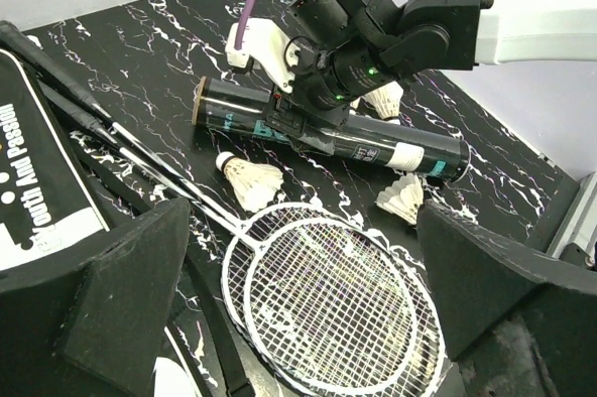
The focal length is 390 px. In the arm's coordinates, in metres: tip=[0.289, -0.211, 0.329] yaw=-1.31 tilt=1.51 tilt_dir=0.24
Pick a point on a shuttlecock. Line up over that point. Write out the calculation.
Shuttlecock: pixel (255, 181)
Where the gripper would land: (216, 357)
Offset right in the picture ≈ 0.016 m
Offset up in the picture ≈ 0.186 m
Picture right, in the arm's axes = (cos(yaw), sin(yaw)) = (cos(-1.31), sin(-1.31)) = (0.258, -0.966)
Picture up, in the arm's axes = (-sin(yaw), cos(yaw)) = (0.966, 0.258)
Move = offset right * picture right + offset up * picture up = 0.016 * (0.258, -0.966) + 0.186 * (0.966, 0.258) = (0.184, 0.033) m
Goal = tip + move = (0.289, -0.211) + (0.184, 0.033) = (0.473, -0.178) m
Length of the move = sqrt(0.184^2 + 0.033^2) = 0.187 m
Lined up before moving (within 0.02 m)? 0.187 >= 0.02, so no
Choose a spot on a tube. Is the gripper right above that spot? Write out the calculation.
Tube: pixel (226, 106)
Where the gripper would land: (216, 357)
Offset right in the picture ≈ -0.034 m, after correcting for the viewing angle (in raw pixels, the point is right of the landing spot)
Offset up in the picture ≈ 0.277 m
Picture right, in the arm's axes = (cos(yaw), sin(yaw)) = (cos(-1.31), sin(-1.31)) = (0.258, -0.966)
Picture up, in the arm's axes = (-sin(yaw), cos(yaw)) = (0.966, 0.258)
Move = offset right * picture right + offset up * picture up = -0.034 * (0.258, -0.966) + 0.277 * (0.966, 0.258) = (0.259, 0.104) m
Goal = tip + move = (0.289, -0.211) + (0.259, 0.104) = (0.548, -0.107) m
Length of the move = sqrt(0.259^2 + 0.104^2) = 0.279 m
Lined up (within 0.02 m)? 0.279 >= 0.02, so no
